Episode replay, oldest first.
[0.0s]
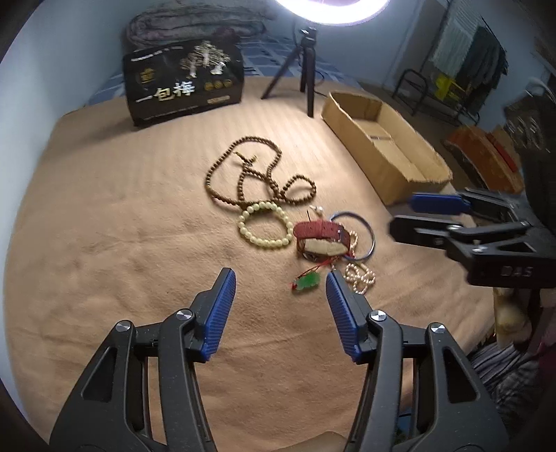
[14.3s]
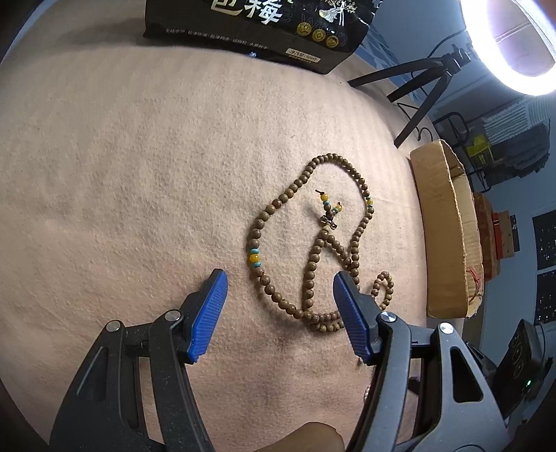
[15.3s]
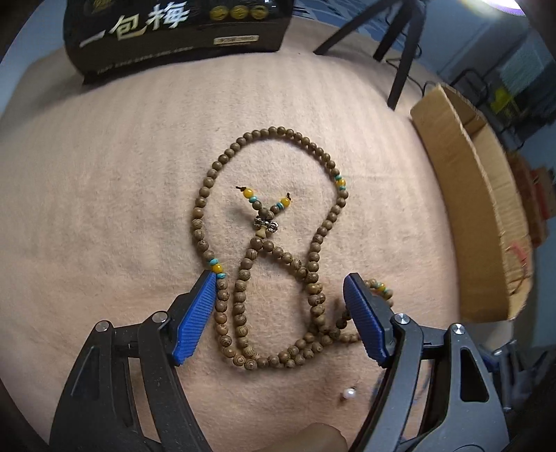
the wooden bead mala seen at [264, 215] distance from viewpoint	12.5 cm
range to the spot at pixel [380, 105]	20.2 cm
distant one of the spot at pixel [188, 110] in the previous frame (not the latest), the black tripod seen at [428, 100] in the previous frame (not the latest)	The black tripod seen at [428, 100] in the previous frame (not the latest)
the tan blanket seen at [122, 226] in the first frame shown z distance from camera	21.9 cm
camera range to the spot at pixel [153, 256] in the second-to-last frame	10.6 cm
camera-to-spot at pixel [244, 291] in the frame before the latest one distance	12.7 cm
